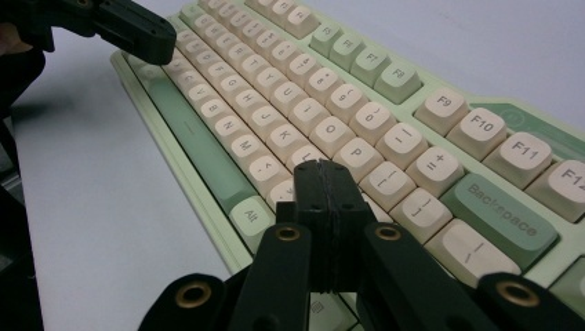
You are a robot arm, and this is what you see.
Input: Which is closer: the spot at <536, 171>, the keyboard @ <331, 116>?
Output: Should be the spot at <536, 171>.
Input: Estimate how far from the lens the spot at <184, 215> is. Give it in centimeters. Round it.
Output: Roughly 17 cm from the viewpoint.
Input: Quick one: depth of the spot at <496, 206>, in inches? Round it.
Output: The depth is 4 in.
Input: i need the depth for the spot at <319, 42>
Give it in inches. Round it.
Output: The spot at <319, 42> sits about 7 in away.
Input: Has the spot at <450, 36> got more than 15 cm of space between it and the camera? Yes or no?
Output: Yes
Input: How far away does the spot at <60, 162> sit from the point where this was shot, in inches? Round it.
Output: Close to 8 in.
